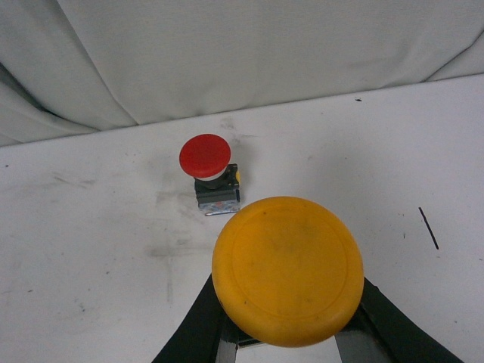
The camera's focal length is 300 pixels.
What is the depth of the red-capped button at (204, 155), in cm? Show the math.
Actual size ≈ 3.6 cm
Opposite edges: (179, 155), (230, 155)
Size in the image = 230 - 179 = 51 px
Depth = focal length · actual size / size in the image = 300 · 3.6 / 51 = 21.2 cm
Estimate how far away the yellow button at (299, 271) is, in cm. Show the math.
Actual size ≈ 3.5 cm
Opposite edges: (212, 271), (362, 271)
Size in the image = 362 - 212 = 150 px
Depth = focal length · actual size / size in the image = 300 · 3.5 / 150 = 7.0 cm
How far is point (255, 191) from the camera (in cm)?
27.8
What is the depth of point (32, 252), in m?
0.271
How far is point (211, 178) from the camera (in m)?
0.215
